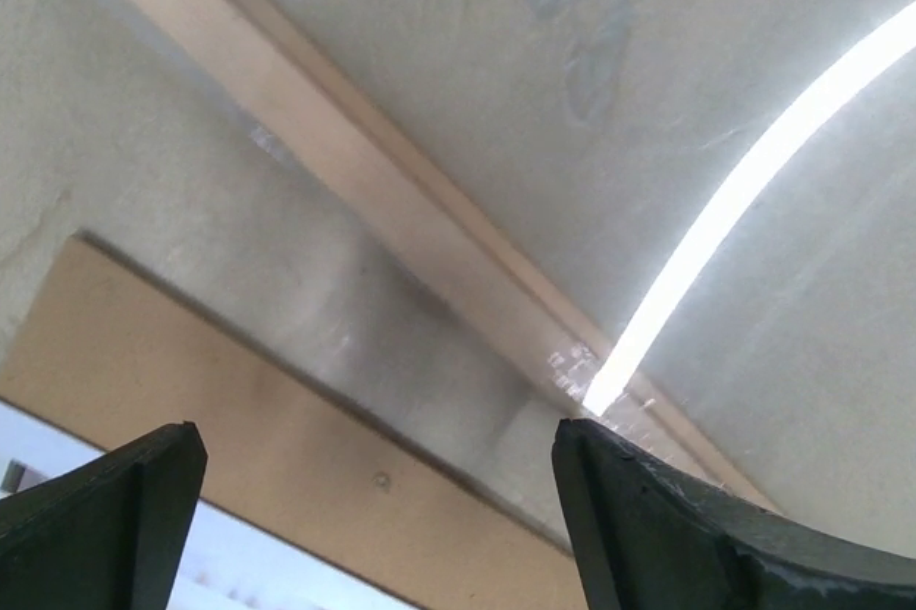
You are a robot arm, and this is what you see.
How far must I push the gripper forward so the fingertips line up with the brown backing board at (121, 365)?
A) 4.7 cm
B) 2.8 cm
-> B
Are you pointing at the brown backing board at (121, 365) closely enough that the miss is under 3 cm?
A) Yes
B) No
-> B
